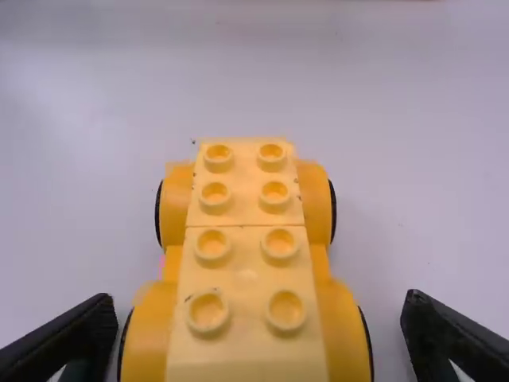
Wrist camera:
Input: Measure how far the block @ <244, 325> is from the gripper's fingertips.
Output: roughly 3.0 centimetres
